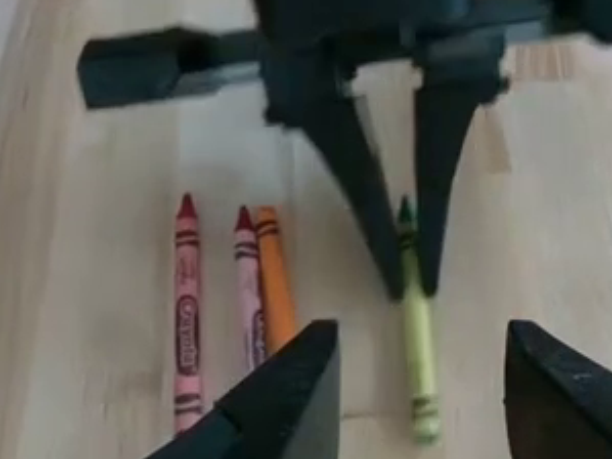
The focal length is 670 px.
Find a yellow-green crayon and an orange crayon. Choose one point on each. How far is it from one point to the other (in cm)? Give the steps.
Yellow-green crayon: pixel (420, 343), depth ≈ 22.2 cm
Orange crayon: pixel (279, 302), depth ≈ 22.8 cm
Gap across the image ≈ 5.0 cm
Depth gap = 22.8 − 22.2 = 0.6 cm
Distance = √(gap across the image² + depth gap²) = √(5.0² + 0.6²) = 5.0 cm
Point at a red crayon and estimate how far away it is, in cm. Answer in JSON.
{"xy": [187, 396], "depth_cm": 20.9}
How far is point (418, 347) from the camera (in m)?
0.222
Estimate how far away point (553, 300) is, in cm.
23.9
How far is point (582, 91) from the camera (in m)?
0.289
